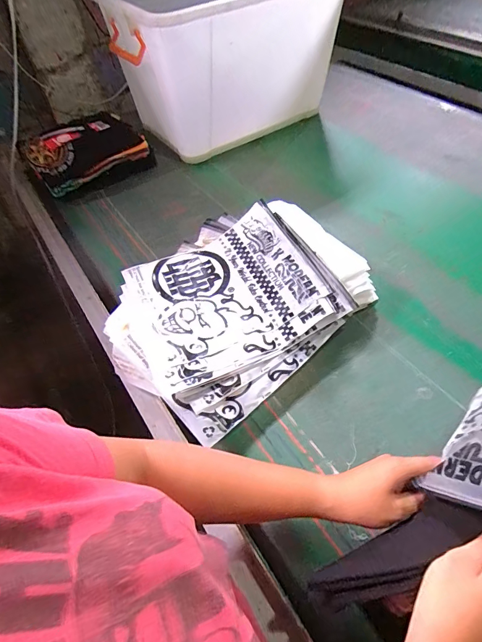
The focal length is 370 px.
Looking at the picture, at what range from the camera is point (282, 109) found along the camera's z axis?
52.70 inches

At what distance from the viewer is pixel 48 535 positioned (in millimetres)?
210

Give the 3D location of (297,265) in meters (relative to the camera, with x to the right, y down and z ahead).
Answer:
(0.100, -0.099, 0.661)

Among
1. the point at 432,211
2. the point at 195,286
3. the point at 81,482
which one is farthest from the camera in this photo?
the point at 432,211

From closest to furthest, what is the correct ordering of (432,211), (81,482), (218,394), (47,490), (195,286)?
(47,490)
(81,482)
(218,394)
(195,286)
(432,211)

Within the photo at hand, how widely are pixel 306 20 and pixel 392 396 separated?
1039mm

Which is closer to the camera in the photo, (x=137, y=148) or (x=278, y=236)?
(x=278, y=236)

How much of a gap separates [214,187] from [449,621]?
0.944 metres

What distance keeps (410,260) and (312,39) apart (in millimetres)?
779

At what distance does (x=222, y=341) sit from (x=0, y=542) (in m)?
0.443

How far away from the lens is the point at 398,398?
0.589 m

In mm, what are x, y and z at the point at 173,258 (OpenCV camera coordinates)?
(-134, -125, 741)

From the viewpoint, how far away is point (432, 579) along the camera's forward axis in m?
0.298

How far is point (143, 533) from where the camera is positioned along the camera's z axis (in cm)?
24.9

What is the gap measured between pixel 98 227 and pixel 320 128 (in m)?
0.713

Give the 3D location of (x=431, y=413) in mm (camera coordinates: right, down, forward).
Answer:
(286, 140, 570)

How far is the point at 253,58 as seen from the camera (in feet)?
3.537

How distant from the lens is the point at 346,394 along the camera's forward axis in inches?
23.42

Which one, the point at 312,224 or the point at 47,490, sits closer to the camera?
the point at 47,490

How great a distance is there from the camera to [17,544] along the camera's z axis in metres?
0.195

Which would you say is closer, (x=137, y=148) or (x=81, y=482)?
(x=81, y=482)

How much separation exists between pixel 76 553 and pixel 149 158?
104.1 cm

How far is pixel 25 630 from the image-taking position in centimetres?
17.5
